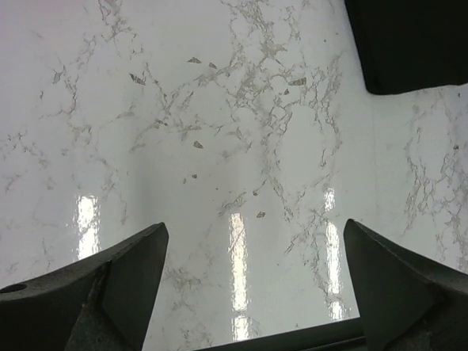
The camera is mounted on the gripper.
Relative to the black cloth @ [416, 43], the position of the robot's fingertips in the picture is lower.
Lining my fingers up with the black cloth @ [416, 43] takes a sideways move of 21.6 cm right.
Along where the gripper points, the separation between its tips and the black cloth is 33.6 cm.
